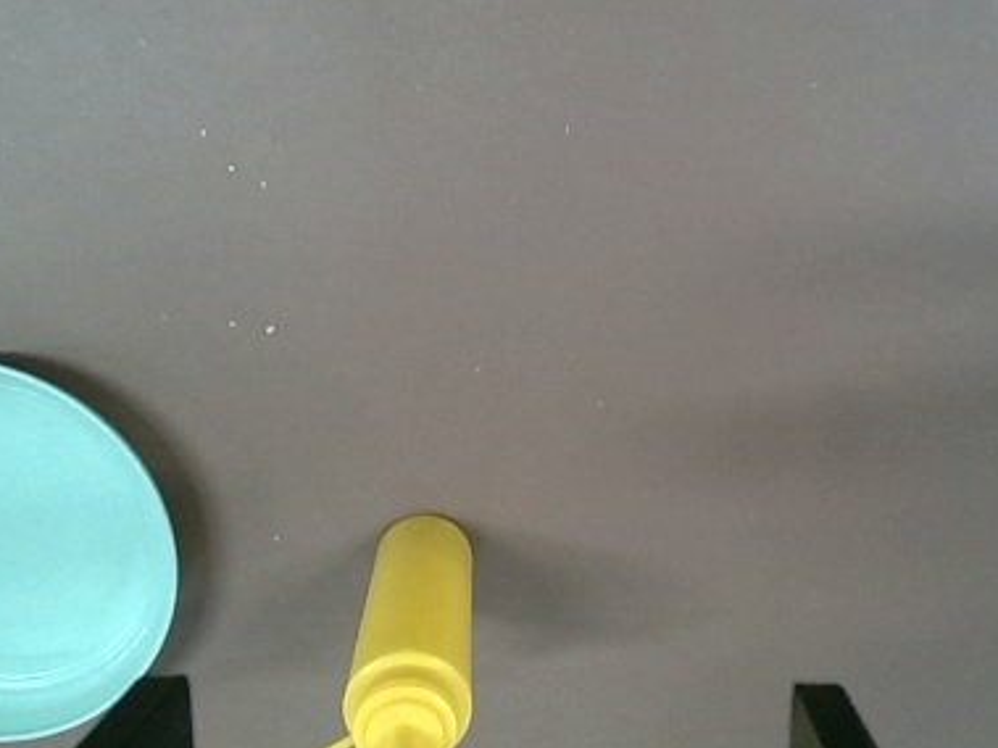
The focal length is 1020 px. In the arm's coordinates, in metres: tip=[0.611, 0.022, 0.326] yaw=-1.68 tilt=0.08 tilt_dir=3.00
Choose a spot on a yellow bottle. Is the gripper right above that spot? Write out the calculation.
Yellow bottle: at (417, 636)
Spot straight below the gripper: (541, 326)
Error right in the picture ≈ -0.046 m
Error up in the picture ≈ -0.096 m
Picture right, in the arm's axes = (cos(yaw), sin(yaw)) = (cos(-1.68), sin(-1.68)) = (-0.109, -0.994)
Picture up, in the arm's axes = (-sin(yaw), cos(yaw)) = (0.994, -0.109)
Move = error right × picture right + error up × picture up = -0.046 × (-0.109, -0.994) + (-0.096) × (0.994, -0.109) = (-0.090, 0.056) m
Goal = tip + move = (0.611, 0.022) + (-0.090, 0.056) = (0.521, 0.078) m
Distance to move = √((-0.090)² + 0.056²) = 0.106 m
Lined up (within 0.02 m)? 0.106 ≥ 0.02, so no
